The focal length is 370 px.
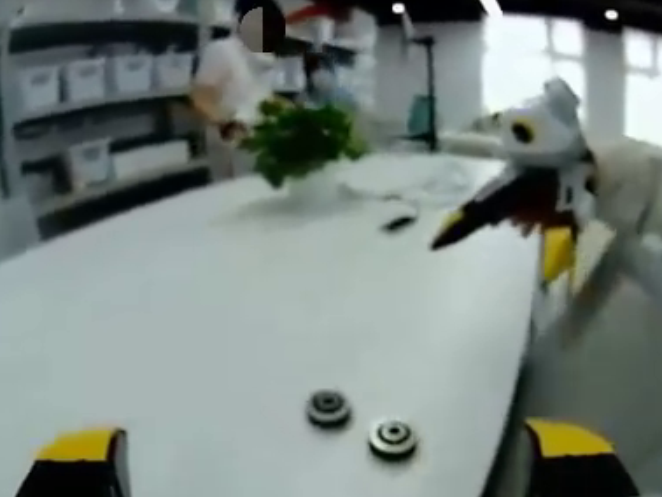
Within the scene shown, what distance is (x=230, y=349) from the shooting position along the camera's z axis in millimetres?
441

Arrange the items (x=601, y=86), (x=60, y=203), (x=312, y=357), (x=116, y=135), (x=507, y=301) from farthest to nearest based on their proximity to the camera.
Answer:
(x=601, y=86) > (x=116, y=135) > (x=60, y=203) > (x=507, y=301) > (x=312, y=357)

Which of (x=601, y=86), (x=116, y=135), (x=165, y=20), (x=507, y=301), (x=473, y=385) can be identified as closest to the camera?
(x=473, y=385)

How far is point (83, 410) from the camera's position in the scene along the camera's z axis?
1.047ft

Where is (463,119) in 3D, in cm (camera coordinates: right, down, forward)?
(182.2, -176.9, 468.3)

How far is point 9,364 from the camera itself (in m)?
0.369

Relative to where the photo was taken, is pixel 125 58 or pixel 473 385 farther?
pixel 125 58

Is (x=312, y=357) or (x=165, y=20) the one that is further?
(x=165, y=20)

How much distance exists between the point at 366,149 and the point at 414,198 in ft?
0.715

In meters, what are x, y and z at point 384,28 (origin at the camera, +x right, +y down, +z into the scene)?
(0.794, -3.171, 4.674)

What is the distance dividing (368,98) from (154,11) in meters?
3.138

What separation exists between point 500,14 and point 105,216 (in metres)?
5.242

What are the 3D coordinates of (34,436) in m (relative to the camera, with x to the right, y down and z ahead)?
(-0.319, 0.202, 0.267)

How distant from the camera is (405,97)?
4.766 metres

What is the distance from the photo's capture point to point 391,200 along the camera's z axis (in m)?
1.075

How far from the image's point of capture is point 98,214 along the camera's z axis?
2420 mm

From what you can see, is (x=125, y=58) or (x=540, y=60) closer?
(x=125, y=58)

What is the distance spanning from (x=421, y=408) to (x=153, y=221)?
91.7 cm

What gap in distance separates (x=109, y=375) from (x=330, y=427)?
27.9 cm

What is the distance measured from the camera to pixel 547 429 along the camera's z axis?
8.9cm

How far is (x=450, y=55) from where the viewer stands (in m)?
4.555

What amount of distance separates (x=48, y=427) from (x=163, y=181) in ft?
9.360

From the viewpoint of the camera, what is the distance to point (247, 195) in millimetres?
1212
